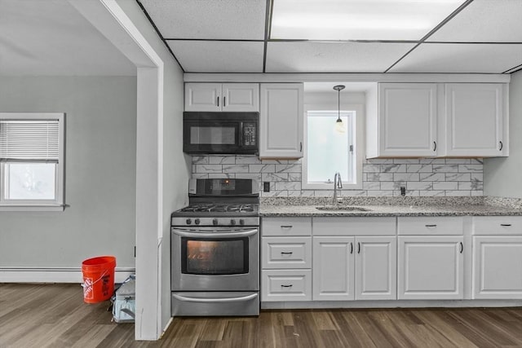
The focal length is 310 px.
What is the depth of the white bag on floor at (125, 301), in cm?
253.5
